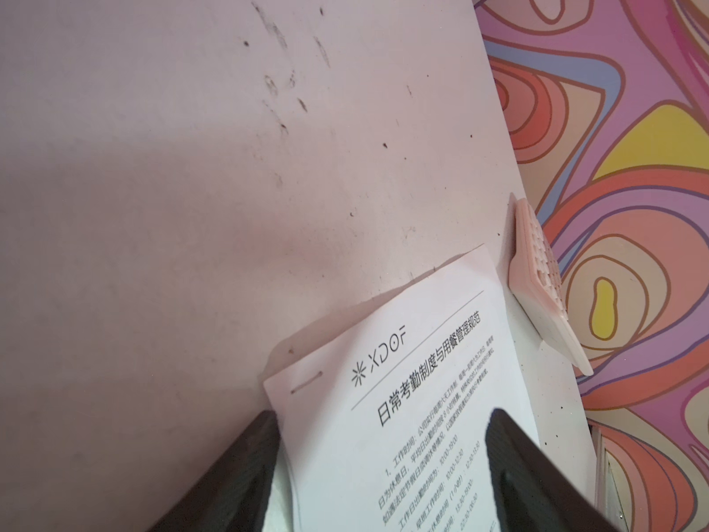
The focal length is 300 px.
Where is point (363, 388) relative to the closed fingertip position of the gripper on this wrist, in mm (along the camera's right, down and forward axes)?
(-2, 1, 36)

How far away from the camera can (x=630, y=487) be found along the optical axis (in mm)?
477

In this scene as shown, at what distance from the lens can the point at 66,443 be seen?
0.07 metres

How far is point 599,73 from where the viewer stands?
0.31 meters

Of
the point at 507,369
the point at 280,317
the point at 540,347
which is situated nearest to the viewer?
the point at 280,317

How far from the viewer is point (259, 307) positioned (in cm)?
10.5

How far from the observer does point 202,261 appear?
9.5 cm

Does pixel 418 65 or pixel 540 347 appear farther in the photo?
pixel 540 347

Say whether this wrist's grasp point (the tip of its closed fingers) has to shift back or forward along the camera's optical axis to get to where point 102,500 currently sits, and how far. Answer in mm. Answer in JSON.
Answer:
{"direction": "back", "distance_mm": 21}

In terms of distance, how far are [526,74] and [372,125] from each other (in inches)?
12.86

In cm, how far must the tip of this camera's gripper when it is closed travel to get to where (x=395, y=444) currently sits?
5.5

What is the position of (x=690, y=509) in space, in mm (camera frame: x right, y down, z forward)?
(523, 354, 427)

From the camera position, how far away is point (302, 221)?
0.399ft

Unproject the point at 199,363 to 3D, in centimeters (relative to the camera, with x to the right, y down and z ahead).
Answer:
(-4.5, 2.6, 9.0)

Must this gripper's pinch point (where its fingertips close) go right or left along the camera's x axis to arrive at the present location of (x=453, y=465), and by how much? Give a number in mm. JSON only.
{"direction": "right", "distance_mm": 51}

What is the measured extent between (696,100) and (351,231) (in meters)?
0.40

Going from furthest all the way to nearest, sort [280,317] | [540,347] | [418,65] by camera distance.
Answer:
1. [540,347]
2. [418,65]
3. [280,317]

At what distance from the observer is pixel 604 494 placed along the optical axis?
1.376 feet

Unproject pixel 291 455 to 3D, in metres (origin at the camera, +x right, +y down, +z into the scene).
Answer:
(-0.021, 0.061, 0.105)

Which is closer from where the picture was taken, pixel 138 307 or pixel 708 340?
pixel 138 307

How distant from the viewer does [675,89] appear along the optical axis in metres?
0.28

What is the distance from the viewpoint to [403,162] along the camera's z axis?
0.582 feet

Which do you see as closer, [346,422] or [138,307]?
[138,307]

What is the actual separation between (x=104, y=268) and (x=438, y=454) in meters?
0.17

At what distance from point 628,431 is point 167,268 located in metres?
0.65

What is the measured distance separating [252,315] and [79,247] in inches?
1.80

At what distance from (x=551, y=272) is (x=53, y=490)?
1.162 feet
